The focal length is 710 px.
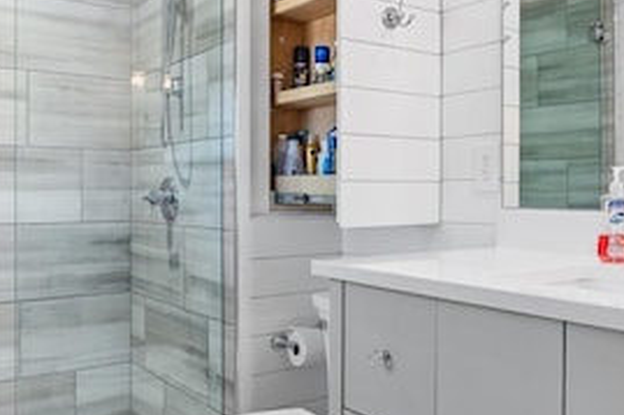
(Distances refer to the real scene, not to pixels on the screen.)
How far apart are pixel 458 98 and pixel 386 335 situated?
914mm

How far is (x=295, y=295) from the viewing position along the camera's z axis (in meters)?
2.37

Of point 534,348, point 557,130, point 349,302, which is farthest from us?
point 557,130

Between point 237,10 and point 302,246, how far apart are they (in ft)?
2.62

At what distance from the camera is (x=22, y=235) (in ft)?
7.42

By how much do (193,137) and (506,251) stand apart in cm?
113

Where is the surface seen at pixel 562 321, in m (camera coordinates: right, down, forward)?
(0.36, 0.16, 1.00)

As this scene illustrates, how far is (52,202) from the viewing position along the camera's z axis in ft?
7.60

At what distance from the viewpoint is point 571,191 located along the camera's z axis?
171 centimetres

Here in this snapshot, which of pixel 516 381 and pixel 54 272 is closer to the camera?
pixel 516 381

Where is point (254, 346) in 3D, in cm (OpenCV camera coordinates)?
(-18, 44, 228)

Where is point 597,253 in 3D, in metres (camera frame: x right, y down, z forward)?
(0.66, 0.11, 1.59)

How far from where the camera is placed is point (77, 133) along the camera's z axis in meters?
2.39

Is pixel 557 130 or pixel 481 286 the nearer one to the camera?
pixel 481 286

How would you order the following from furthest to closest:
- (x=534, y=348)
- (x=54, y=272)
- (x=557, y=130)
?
(x=54, y=272) > (x=557, y=130) > (x=534, y=348)

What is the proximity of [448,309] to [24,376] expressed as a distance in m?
1.57

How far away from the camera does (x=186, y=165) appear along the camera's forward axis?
7.82 ft

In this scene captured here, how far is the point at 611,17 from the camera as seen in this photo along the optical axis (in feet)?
5.34

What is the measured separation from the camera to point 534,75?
1.81 meters

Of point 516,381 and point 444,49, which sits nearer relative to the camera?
point 516,381

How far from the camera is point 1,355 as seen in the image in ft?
9.38

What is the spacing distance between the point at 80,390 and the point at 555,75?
169 centimetres

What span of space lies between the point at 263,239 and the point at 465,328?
1.22m
